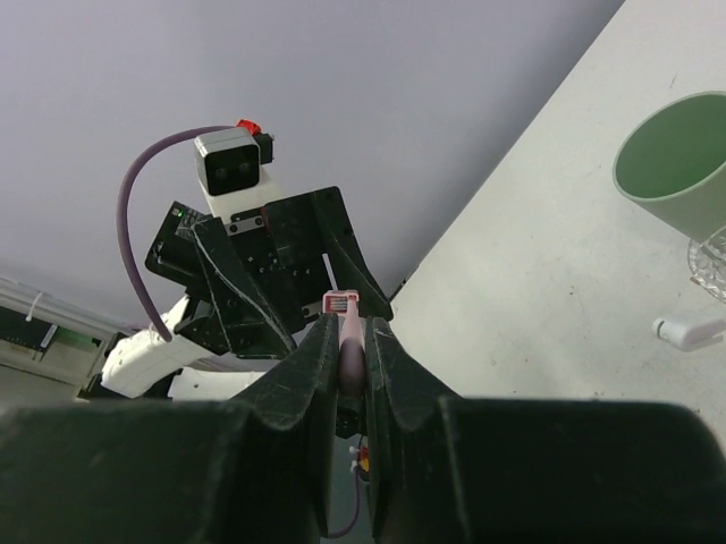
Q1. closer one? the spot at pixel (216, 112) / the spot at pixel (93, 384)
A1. The spot at pixel (93, 384).

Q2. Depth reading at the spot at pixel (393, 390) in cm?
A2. 8.3 centimetres.

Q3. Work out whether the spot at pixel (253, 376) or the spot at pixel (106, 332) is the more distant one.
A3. The spot at pixel (106, 332).

